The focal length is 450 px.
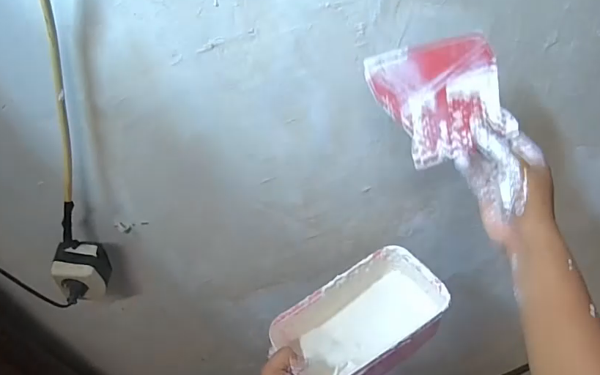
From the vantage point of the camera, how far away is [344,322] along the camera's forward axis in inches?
21.06

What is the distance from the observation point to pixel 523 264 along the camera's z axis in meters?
0.358

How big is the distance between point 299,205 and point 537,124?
0.364 m

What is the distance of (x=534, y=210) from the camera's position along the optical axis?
0.351 meters

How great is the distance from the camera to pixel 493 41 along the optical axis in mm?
484

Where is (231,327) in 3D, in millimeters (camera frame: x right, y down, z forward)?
(-121, 241, 753)

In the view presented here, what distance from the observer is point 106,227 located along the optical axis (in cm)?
54.4

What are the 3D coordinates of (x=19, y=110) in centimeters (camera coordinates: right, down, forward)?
(-29.8, -9.3, 41.1)

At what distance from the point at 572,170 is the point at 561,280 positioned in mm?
426

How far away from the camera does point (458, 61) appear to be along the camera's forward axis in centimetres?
40.6

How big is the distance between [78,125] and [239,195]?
218 millimetres

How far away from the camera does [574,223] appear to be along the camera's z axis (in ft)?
2.471

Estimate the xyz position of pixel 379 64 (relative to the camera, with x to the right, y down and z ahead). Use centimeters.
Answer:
(7.3, -11.6, 40.8)

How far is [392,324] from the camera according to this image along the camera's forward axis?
0.507 meters

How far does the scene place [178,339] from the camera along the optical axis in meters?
0.761
